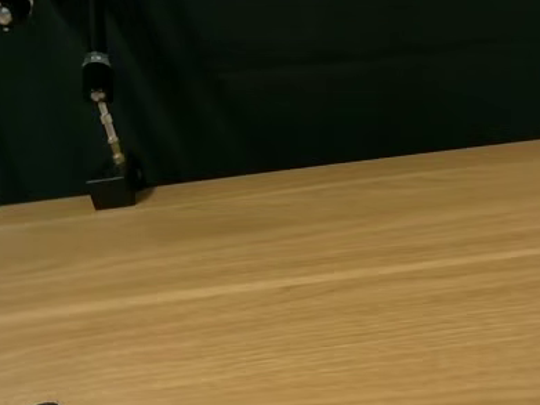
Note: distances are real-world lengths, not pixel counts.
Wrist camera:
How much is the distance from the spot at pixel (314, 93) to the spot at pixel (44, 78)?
Taking depth into account, the spot at pixel (314, 93) and the spot at pixel (44, 78) are 33.6 centimetres apart.
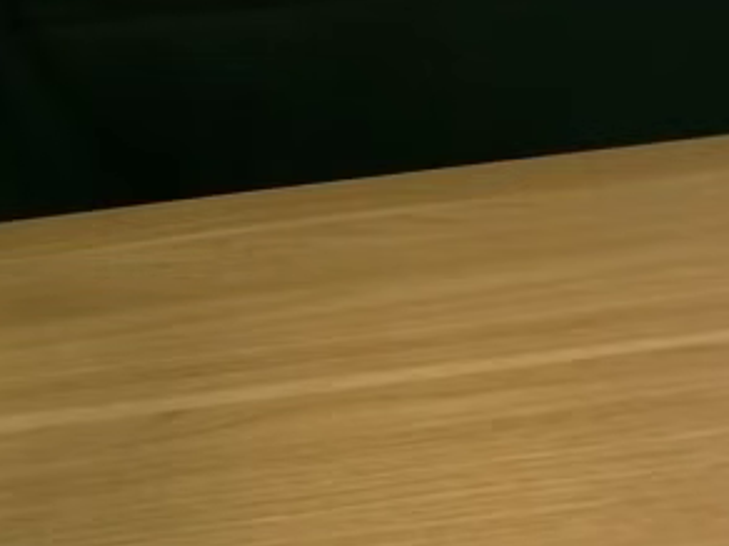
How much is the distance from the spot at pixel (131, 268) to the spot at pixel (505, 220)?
Taking depth into account, the spot at pixel (131, 268) and the spot at pixel (505, 220) are 21.2 centimetres apart.
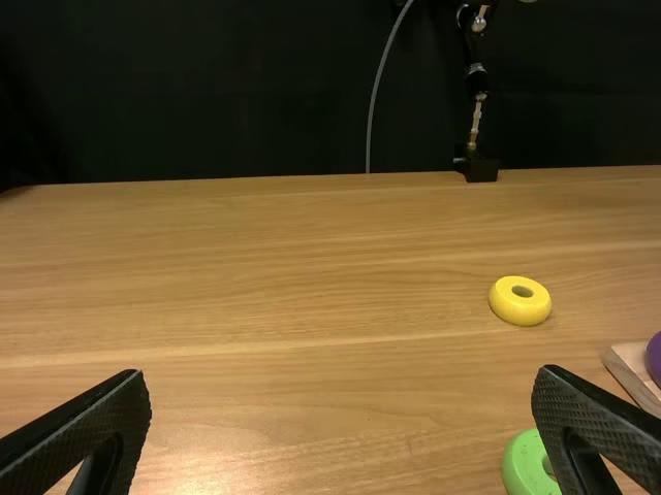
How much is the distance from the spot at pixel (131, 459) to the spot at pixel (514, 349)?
Taking depth into account, the spot at pixel (131, 459) and the spot at pixel (514, 349) are 29.1 centimetres apart.
